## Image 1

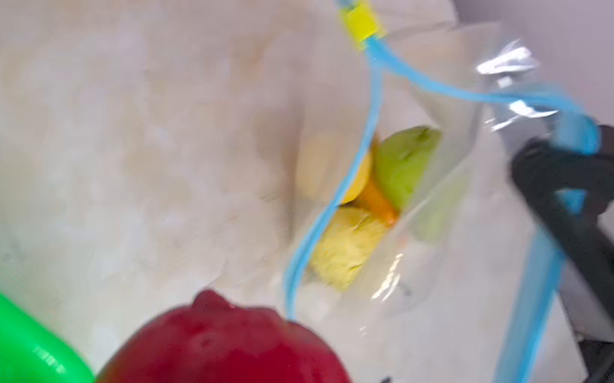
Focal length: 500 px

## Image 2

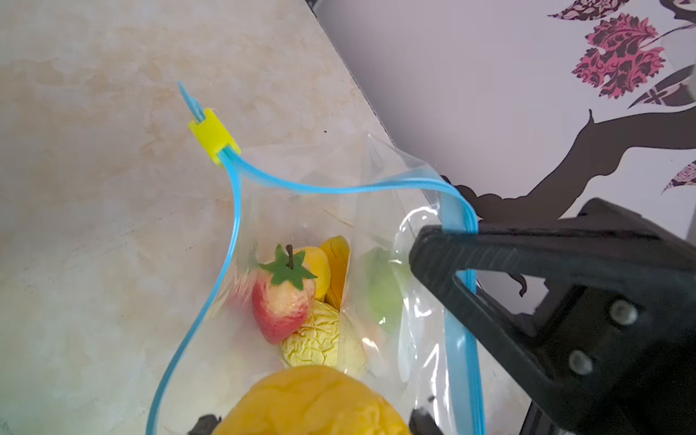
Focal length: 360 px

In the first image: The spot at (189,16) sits 39 cm from the camera.
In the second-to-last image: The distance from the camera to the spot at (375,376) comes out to 46 cm.
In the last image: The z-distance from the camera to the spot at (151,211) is 31 cm.
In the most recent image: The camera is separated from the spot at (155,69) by 38 cm.
